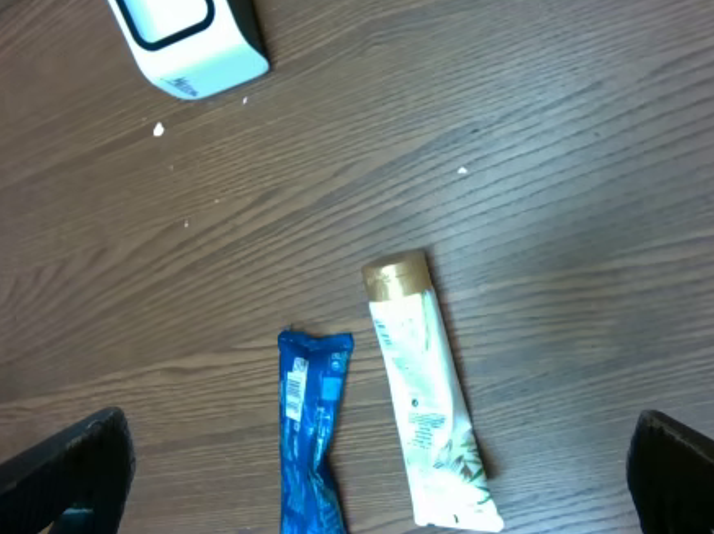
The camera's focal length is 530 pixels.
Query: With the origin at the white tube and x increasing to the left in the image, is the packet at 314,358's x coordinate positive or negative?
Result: Positive
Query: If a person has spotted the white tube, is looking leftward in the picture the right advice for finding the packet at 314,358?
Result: Yes
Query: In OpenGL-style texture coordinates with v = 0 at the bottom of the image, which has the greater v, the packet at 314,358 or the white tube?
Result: The packet
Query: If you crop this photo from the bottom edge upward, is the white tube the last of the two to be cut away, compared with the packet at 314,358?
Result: No
